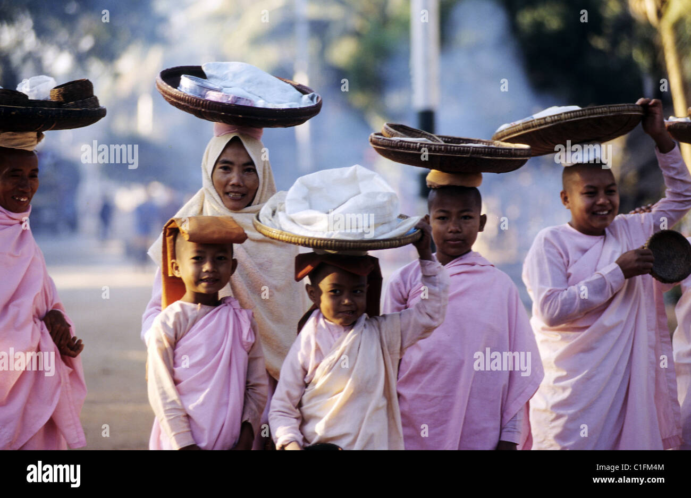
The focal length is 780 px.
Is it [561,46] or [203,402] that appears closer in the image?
[203,402]

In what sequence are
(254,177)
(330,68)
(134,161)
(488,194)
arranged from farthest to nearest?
(330,68) → (488,194) → (134,161) → (254,177)

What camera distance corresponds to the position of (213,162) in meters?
4.54

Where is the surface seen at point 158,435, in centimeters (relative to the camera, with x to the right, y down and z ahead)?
(-97, 96, 405)

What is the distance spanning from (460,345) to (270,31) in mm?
35677

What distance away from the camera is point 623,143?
16.2m

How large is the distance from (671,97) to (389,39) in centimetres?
1642

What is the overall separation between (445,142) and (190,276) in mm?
1746

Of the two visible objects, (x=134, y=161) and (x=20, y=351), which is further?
(x=134, y=161)

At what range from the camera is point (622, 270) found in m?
4.62

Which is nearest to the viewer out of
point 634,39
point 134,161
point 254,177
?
point 254,177

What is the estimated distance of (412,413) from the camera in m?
4.50

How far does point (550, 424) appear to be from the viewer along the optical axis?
15.8 feet

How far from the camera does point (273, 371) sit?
4504mm

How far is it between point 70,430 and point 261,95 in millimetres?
2268

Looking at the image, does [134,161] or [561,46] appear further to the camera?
[561,46]

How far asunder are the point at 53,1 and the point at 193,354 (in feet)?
58.9

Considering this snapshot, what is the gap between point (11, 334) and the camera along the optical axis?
4.39 m

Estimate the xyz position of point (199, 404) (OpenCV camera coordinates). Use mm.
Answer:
(-719, 768, 3865)

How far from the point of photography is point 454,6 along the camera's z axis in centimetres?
2395

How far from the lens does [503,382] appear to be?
446 centimetres

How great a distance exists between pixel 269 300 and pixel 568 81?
48.3ft

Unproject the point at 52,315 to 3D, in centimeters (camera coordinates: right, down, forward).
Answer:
(-173, 39, 462)
